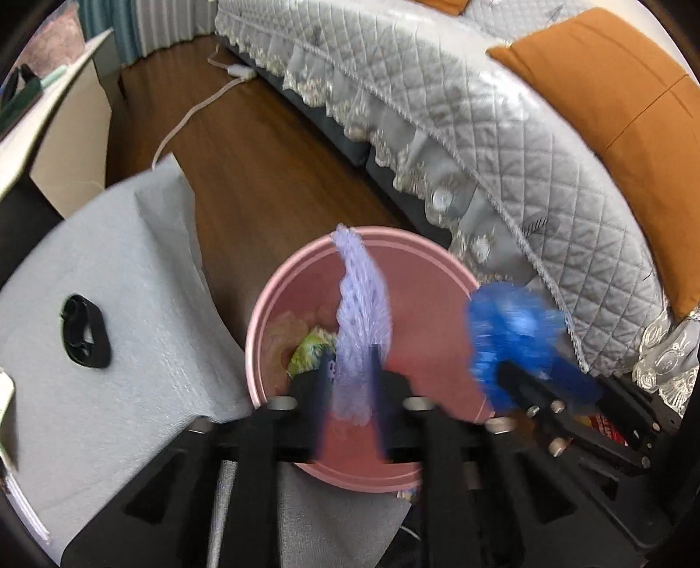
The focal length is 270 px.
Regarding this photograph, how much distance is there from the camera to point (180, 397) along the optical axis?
150 mm

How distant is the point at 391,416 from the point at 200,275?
0.857 feet

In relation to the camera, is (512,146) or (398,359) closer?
(512,146)

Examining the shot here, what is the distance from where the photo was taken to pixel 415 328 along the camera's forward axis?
378mm

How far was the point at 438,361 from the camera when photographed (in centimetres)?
34.3

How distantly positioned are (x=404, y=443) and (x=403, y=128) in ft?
1.515

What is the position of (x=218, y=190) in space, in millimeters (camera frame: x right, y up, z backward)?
(-321, 230, -572)

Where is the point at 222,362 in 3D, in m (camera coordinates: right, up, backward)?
(-0.102, -0.062, -0.191)

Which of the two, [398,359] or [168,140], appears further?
[168,140]

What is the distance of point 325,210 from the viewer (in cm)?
60.6

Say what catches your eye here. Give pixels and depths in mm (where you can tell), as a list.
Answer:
- purple foam net [361,323]
- grey-covered desk [131,271]: 172 mm
- pink bin [280,289]: 236 mm
- black band [85,332]

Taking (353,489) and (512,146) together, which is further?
(512,146)

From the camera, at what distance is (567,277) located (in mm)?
282

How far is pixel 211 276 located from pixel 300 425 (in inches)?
19.94

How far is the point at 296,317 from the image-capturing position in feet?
1.001

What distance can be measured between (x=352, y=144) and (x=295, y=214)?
20.7cm

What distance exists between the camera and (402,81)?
1.104 feet

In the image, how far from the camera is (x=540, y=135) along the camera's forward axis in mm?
228
